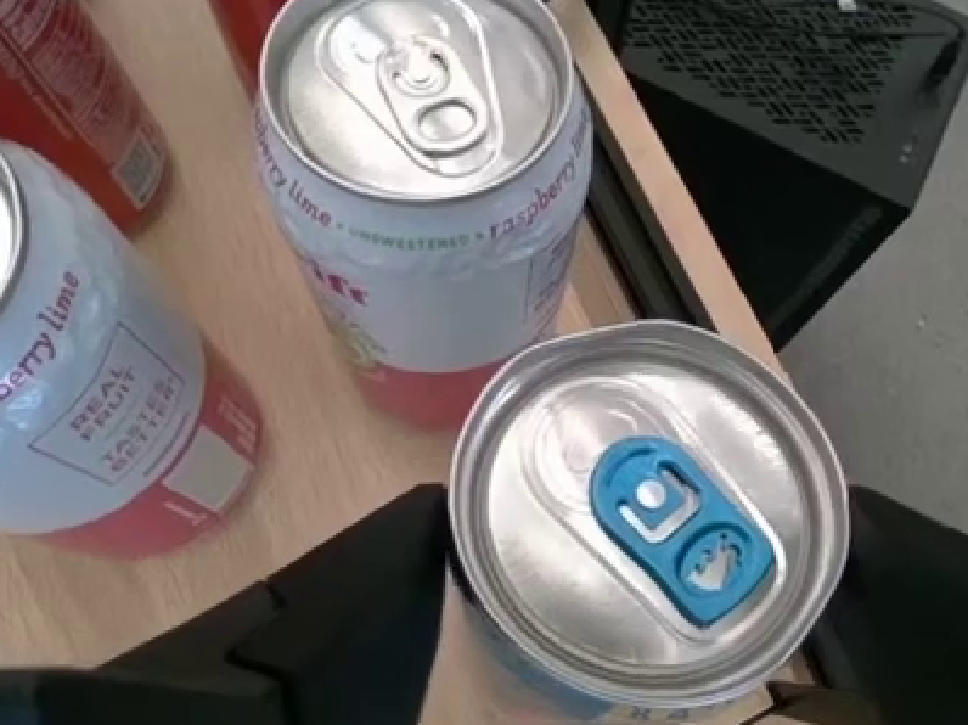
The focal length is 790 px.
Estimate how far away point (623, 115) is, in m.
0.327
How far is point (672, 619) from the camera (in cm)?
9.2
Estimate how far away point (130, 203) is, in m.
0.238
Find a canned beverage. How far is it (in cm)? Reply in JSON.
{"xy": [648, 487], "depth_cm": 9.6}
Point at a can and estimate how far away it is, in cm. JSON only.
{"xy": [15, 402], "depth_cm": 12.4}
